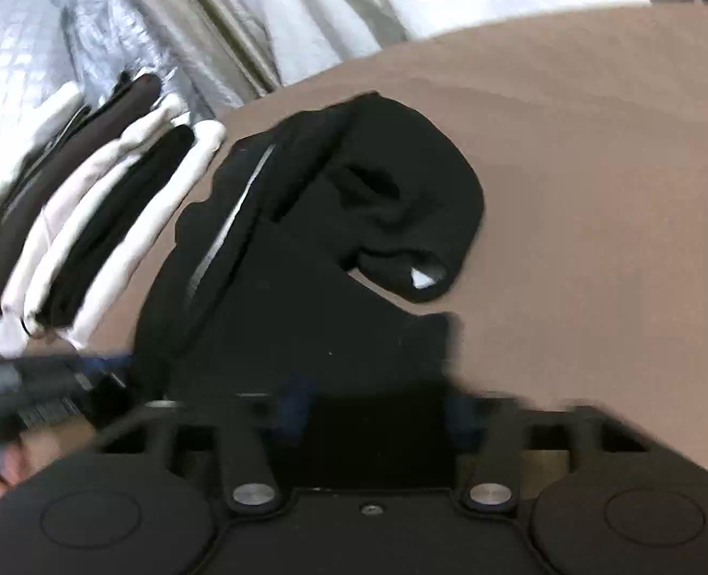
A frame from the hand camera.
the point at (575, 348) depth value:
5.4 inches
the point at (68, 271) camera range:
15.7 inches
dist the point at (575, 348) to the point at (68, 271):
20.3 inches
the point at (512, 128) or the point at (90, 16) in front:
The point at (512, 128)
camera depth of the point at (550, 156):
8.2 inches
the point at (537, 276) z-depth:
6.5 inches
